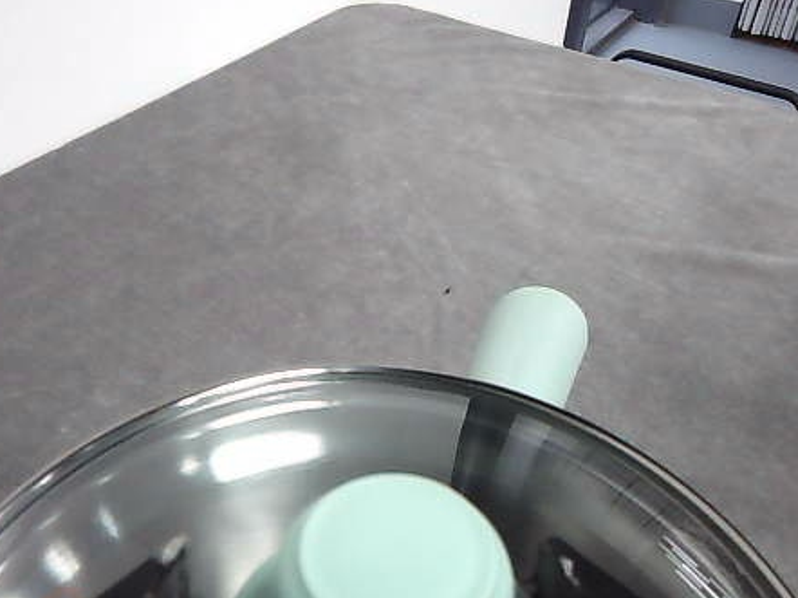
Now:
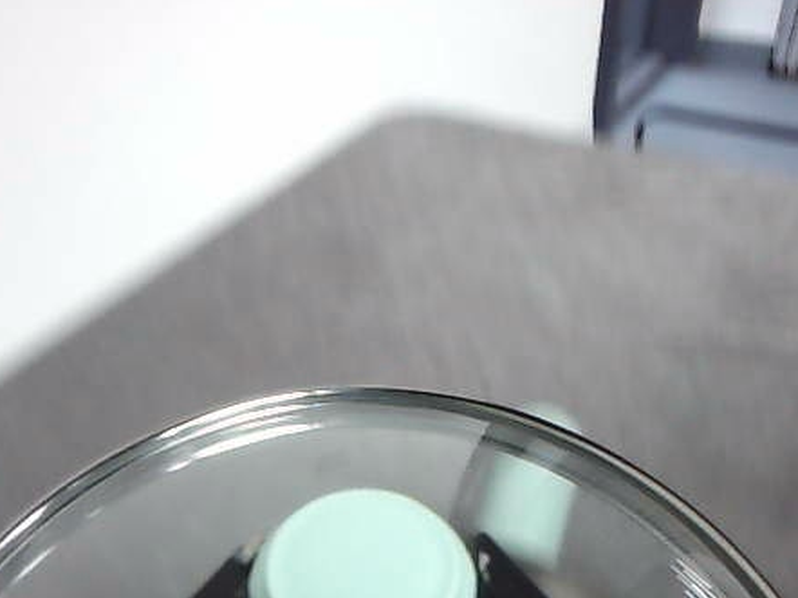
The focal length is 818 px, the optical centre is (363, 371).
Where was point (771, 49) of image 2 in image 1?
[739, 9]
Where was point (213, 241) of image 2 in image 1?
[154, 113]
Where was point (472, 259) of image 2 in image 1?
[439, 155]
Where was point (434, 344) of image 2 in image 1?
[393, 237]
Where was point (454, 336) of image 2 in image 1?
[416, 232]
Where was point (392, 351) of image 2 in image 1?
[347, 241]
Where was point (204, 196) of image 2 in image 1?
[146, 61]
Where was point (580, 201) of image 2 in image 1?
[557, 107]
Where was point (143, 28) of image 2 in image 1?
out of view
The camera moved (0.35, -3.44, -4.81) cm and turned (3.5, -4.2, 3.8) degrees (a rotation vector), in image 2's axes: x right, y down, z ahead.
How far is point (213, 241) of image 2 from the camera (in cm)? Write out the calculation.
Same point in image 1: (154, 113)
Lens distortion: small
Without the rotation = (154, 113) rotated by (-3.5, 4.2, -3.8) degrees = (205, 183)
Disparity in y = 183 − 241 = -58 px
Pixels from centre = 183 − 371 = -188 px
Depth = (focal length × move down − pixels from centre × move ahead) / disparity = (818 × (-3.44) − (-188) × (-4.81)) / (-58) = (-2813.92 − 904.28) / (-58) = -3718.2 / (-58) = 64.1 cm
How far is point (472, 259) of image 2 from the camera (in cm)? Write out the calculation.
Same point in image 1: (439, 155)
Lens distortion: small
Without the rotation = (439, 155) rotated by (-3.5, 4.2, -3.8) degrees = (486, 200)
Disparity in y = 200 − 259 = -59 px
Pixels from centre = 200 − 371 = -171 px
Depth = (focal length × move down − pixels from centre × move ahead) / disparity = (818 × (-3.44) − (-171) × (-4.81)) / (-59) = (-2813.92 − 822.51) / (-59) = -3636.43 / (-59) = 61.6 cm
